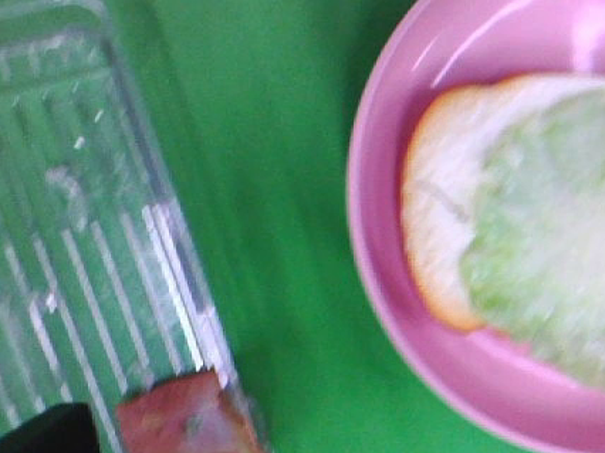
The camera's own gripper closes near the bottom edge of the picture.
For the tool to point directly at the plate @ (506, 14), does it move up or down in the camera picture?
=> up
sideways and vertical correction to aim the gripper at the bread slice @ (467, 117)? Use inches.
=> 1.3 inches right; 1.3 inches up
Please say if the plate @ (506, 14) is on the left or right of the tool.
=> right
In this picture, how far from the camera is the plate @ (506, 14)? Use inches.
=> about 10.1 inches
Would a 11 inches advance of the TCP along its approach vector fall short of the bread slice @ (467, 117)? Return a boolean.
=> false
